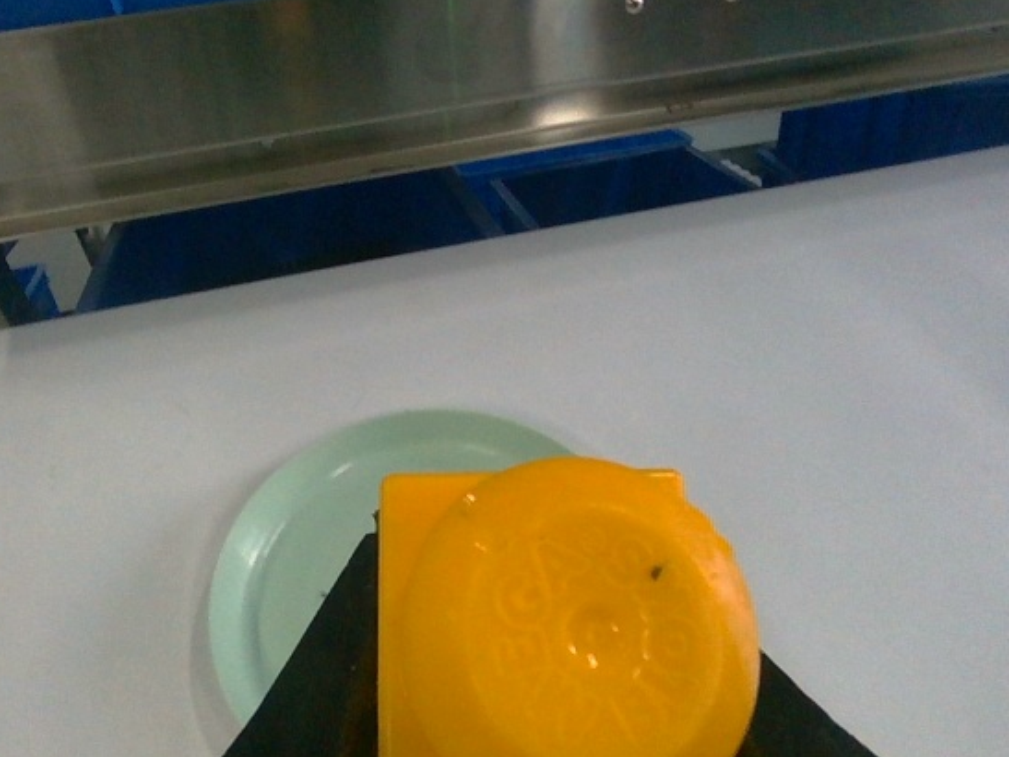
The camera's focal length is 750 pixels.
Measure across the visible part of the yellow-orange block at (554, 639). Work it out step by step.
True size ≈ 3.5 cm
Edges: (377, 639), (759, 639)
Size in the image = 759 - 377 = 382 px
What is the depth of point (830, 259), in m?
0.477
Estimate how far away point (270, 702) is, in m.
0.068
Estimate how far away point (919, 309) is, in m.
0.439
